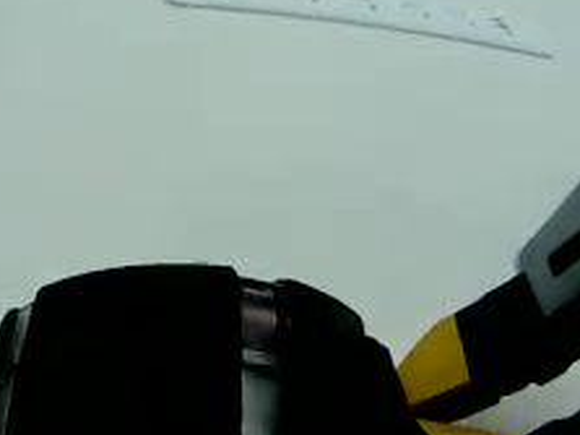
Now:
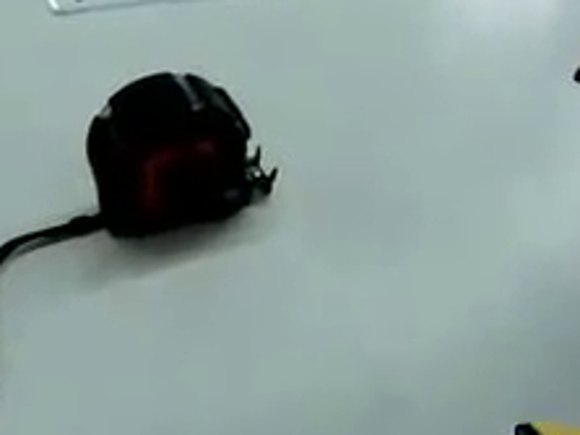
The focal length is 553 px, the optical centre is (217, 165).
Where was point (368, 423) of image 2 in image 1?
out of view
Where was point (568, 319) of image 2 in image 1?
out of view
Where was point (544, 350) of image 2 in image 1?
out of view
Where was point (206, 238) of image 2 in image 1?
out of view
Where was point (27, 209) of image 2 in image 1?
out of view
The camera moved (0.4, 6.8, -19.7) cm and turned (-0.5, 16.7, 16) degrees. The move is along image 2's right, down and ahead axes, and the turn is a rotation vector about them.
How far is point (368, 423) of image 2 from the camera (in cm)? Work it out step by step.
Same point in image 1: out of view, so can't triangulate
Estimated depth ≈ 24.1 cm
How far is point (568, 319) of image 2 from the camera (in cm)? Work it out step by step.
Same point in image 1: out of view, so can't triangulate
Estimated depth ≈ 30.1 cm
